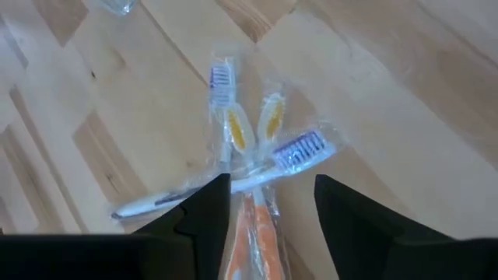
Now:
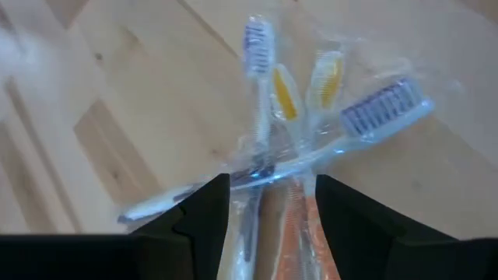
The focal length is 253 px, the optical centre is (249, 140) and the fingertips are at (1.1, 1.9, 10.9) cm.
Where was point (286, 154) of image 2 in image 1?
[240, 173]
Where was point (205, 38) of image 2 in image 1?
[181, 68]
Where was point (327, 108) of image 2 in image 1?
[269, 139]
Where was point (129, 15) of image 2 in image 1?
[118, 39]
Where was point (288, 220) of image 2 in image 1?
[240, 224]
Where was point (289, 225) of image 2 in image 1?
[241, 227]
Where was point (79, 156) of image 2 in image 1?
[78, 159]
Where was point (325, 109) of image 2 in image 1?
[269, 140]
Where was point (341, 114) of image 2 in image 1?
[273, 153]
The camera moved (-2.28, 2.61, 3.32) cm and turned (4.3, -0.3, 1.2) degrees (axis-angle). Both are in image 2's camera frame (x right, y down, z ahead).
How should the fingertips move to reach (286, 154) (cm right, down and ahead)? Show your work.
In image 1: (240, 173)
Lens distortion: small
Corrected for the turn = (240, 173) rotated by (-4.3, 0.3, -1.2) degrees = (242, 193)
Disparity in x = 242 - 286 = -44 px
Pixels from centre = 242 - 249 = -7 px
Depth = (focal length * move right - pixels from centre * move ahead) / disparity = (253 * (-2.28) - (-7) * 3.32) / (-44) = (-576.84 - (-23.24)) / (-44) = -553.6 / (-44) = 12.6 cm
Right of the camera = (x - centre x) * depth / focal length = (286 - 249) * 12.6 / 253 = 1.8 cm
Down from the camera = (y - centre y) * depth / focal length = (154 - 140) * 12.6 / 253 = 0.7 cm
From the fingertips = (right, down, depth) - fingertips = (1.8, 0.7, 12.6) - (1.1, 1.9, 10.9) = (0.7, -1.2, 1.7) cm
Is that point where the fingertips would close? no
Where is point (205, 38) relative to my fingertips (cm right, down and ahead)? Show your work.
In image 1: (181, 68)
Lens distortion: small
Corrected for the turn = (181, 68) rotated by (-4.3, 0.3, -1.2) degrees = (182, 90)
Disparity in y = 90 - 38 = 52 px
Pixels from centre = 90 - 140 = -50 px
Depth = (focal length * move down - pixels from centre * move ahead) / disparity = (253 * 2.61 - (-50) * 3.32) / 52 = (660.33 - (-166)) / 52 = 826.33 / 52 = 15.9 cm
Right of the camera = (x - centre x) * depth / focal length = (205 - 249) * 15.9 / 253 = -2.8 cm
Down from the camera = (y - centre y) * depth / focal length = (38 - 140) * 15.9 / 253 = -6.4 cm
From the fingertips = (right, down, depth) - fingertips = (-2.8, -6.4, 15.9) - (1.1, 1.9, 10.9) = (-3.9, -8.3, 5.0) cm
Is that point where the fingertips would close? no
